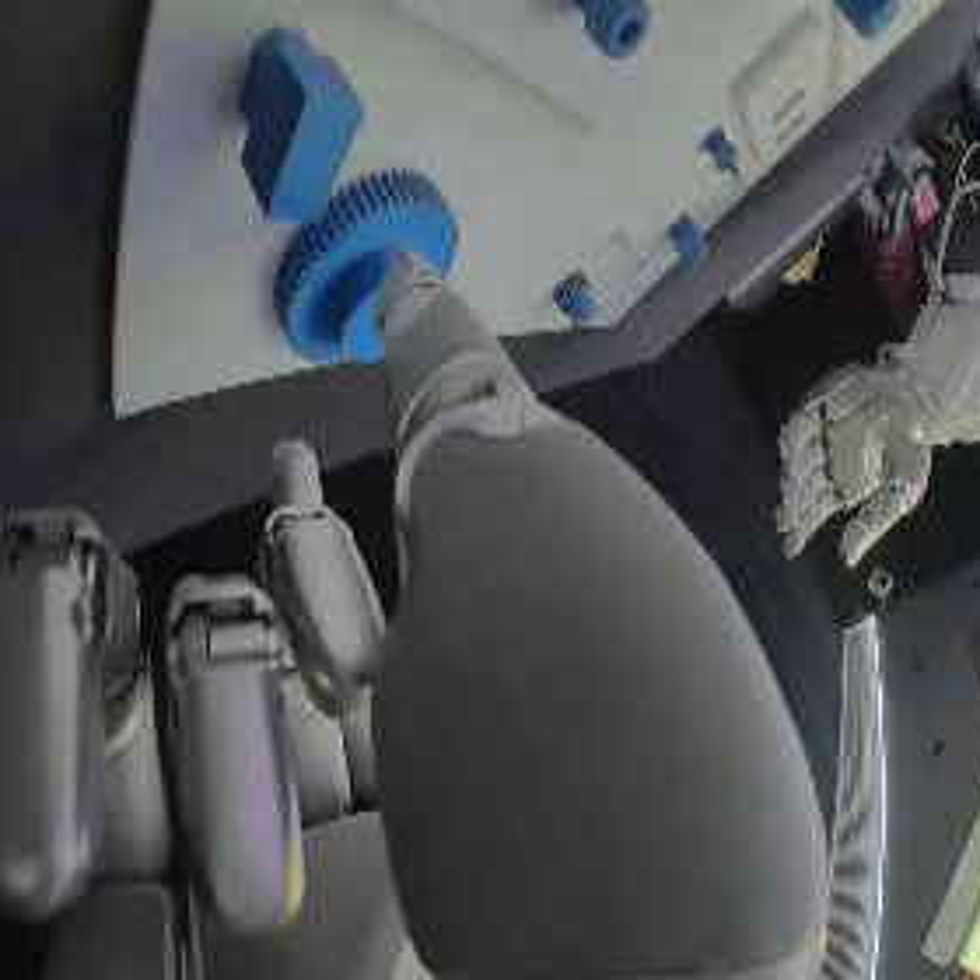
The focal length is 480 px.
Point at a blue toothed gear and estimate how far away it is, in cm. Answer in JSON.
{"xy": [334, 271], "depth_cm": 12.6}
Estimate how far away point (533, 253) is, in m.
0.208
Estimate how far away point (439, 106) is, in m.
0.103
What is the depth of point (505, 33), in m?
0.087
